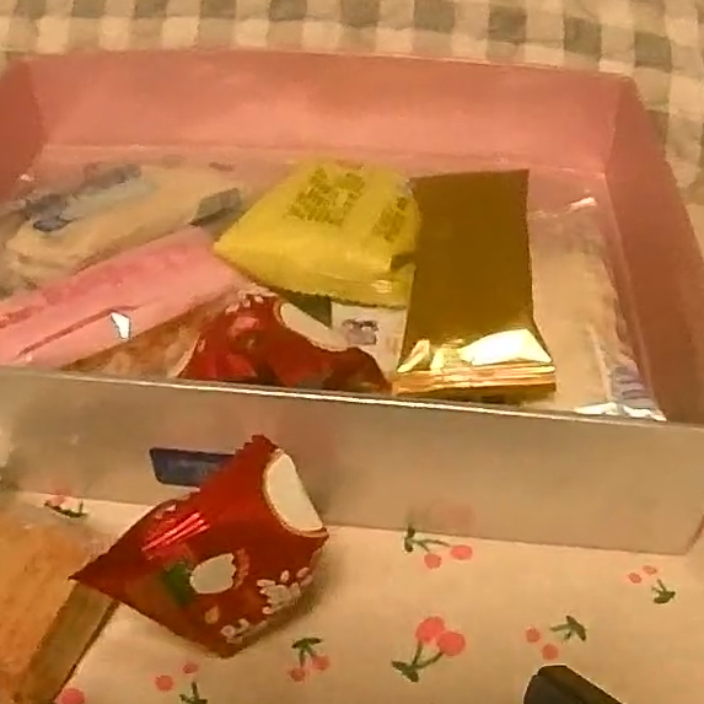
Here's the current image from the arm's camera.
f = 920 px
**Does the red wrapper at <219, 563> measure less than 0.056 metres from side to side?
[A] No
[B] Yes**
[B] Yes

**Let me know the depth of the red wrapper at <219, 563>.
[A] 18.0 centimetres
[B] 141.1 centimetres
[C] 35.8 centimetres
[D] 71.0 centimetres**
[A] 18.0 centimetres

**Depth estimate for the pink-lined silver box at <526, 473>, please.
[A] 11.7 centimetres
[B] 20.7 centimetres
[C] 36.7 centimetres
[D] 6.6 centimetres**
[B] 20.7 centimetres

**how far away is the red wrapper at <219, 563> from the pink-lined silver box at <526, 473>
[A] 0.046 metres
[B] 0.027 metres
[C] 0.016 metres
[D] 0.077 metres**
[D] 0.077 metres

